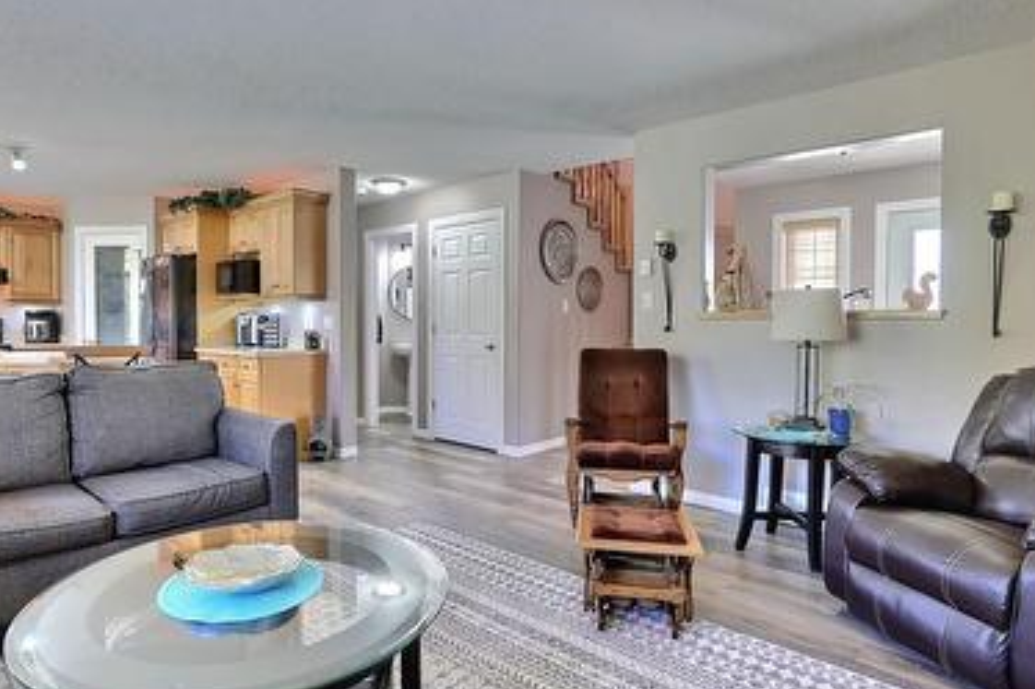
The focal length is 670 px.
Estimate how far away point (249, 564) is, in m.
1.655
